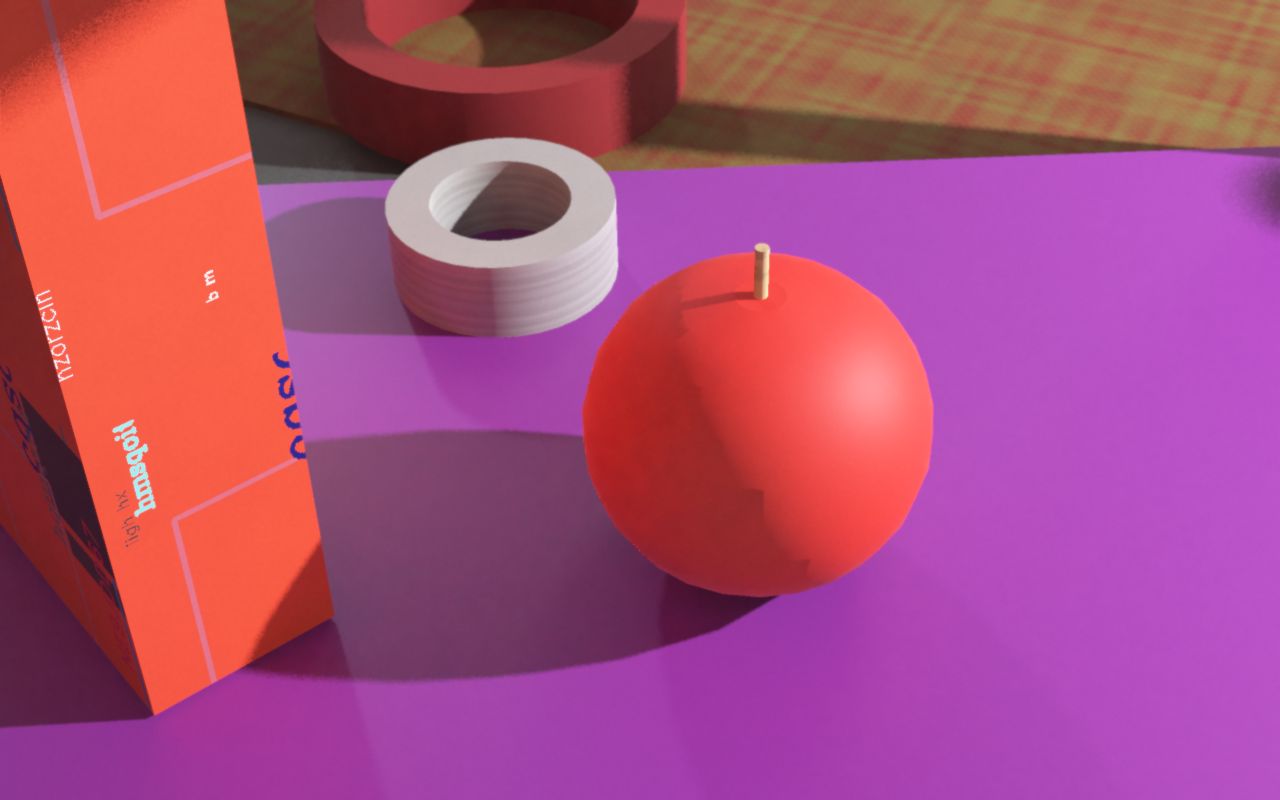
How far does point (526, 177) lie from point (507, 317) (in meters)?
0.042

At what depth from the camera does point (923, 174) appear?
18.00 inches

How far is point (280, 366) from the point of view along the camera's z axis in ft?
1.004

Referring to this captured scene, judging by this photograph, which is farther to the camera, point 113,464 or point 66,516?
point 66,516

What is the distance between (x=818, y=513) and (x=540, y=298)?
113mm

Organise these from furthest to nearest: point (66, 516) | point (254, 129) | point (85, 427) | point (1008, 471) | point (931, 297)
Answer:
point (254, 129) > point (931, 297) > point (1008, 471) > point (66, 516) > point (85, 427)

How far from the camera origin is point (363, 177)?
48.6 centimetres

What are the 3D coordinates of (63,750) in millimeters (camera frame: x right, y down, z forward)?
(-101, 61, 324)

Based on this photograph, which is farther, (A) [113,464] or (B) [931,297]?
(B) [931,297]

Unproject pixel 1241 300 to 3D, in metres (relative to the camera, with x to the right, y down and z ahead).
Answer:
(0.135, -0.022, 0.416)

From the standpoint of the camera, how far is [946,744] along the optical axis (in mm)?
321

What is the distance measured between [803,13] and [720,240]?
0.135 m

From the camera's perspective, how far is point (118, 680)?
1.102 ft

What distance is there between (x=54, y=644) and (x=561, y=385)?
0.117 metres

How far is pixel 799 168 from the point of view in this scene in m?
0.460

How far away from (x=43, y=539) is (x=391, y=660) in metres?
0.068

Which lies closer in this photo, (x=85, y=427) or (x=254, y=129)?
(x=85, y=427)

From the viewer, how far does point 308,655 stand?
1.114 ft

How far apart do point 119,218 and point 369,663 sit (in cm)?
10.4

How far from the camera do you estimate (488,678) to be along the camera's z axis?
33.5 centimetres

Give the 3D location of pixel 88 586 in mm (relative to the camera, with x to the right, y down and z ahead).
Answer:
(-97, 33, 326)

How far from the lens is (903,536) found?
36.1 centimetres

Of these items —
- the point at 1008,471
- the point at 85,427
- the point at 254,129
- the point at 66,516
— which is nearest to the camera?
the point at 85,427
